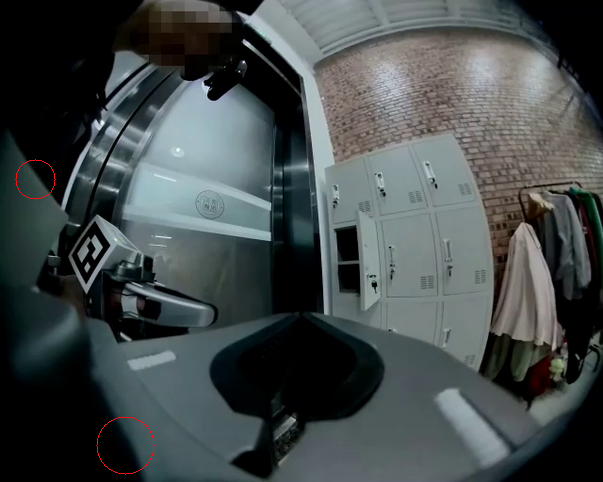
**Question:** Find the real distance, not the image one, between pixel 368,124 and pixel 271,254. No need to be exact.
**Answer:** 1.73 m

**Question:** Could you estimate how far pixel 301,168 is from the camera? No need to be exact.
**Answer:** 0.87 m

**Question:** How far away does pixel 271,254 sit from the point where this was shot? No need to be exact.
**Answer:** 0.80 m

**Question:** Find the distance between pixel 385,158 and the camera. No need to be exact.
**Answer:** 0.75 m

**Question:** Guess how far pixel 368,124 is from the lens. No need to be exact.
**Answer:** 1.26 m

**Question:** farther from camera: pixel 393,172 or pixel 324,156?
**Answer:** pixel 324,156

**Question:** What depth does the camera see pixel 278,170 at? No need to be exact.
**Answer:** 0.93 m

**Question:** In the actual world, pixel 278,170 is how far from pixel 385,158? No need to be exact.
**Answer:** 0.72 m

